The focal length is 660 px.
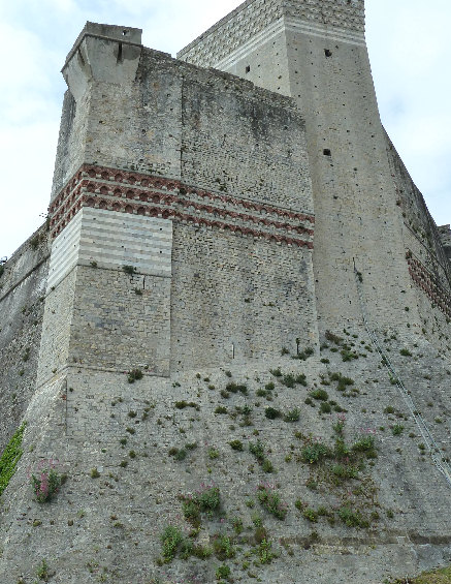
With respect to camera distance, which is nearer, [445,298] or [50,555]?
[50,555]

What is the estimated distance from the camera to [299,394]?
16.1 meters

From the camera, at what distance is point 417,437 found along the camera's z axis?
15888mm

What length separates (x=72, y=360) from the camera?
14428mm

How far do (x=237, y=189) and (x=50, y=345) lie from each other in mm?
6862

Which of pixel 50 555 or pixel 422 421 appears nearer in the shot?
pixel 50 555

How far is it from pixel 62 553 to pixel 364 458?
23.4ft

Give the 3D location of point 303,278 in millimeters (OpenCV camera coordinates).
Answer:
(2164, -361, 18437)

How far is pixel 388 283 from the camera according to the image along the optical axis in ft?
64.4

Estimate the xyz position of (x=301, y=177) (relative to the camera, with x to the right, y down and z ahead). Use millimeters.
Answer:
(2243, -3366, 19860)

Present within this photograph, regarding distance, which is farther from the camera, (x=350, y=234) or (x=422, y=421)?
(x=350, y=234)

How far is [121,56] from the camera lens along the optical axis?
18.1m

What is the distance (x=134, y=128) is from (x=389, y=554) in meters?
12.0

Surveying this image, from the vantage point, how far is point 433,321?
2099cm

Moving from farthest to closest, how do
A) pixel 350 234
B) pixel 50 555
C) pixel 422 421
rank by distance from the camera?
pixel 350 234 > pixel 422 421 > pixel 50 555

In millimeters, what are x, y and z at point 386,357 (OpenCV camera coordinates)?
(4343, 1766, 17964)

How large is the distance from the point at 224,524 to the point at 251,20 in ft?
58.9

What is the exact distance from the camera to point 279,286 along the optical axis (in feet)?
58.7

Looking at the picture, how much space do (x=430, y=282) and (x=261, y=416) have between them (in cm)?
972

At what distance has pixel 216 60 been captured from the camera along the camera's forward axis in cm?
2453

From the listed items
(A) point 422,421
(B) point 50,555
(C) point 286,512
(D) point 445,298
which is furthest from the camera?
(D) point 445,298

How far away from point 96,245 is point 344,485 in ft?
26.2

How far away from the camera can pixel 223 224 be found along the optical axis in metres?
17.9
